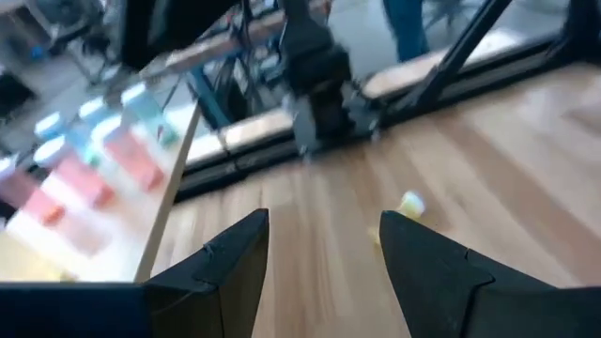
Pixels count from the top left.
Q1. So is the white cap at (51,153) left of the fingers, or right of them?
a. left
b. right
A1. a

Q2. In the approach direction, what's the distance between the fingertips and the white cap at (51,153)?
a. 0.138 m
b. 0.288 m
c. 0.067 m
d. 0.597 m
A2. a

